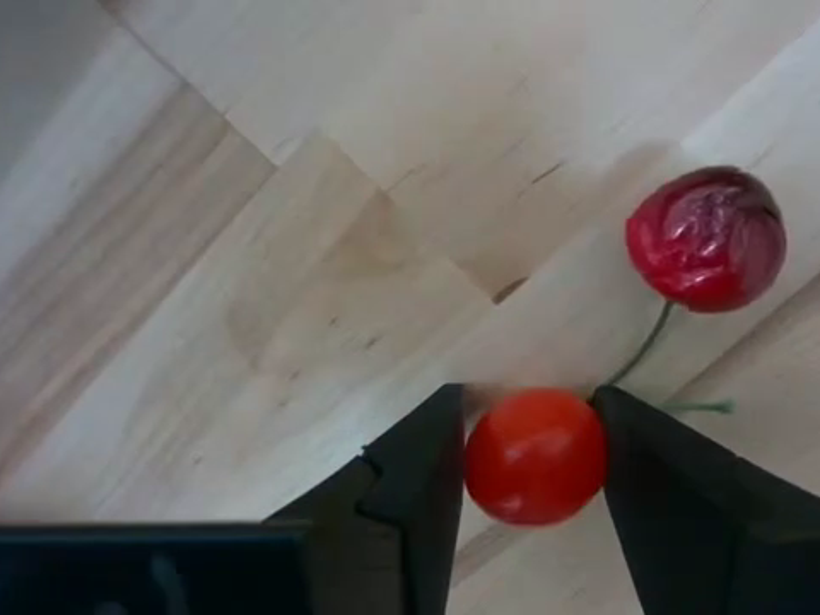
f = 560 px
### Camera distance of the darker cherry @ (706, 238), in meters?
0.077 meters

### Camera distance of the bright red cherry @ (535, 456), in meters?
0.091 meters

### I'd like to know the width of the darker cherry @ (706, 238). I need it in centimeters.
2.1 centimeters

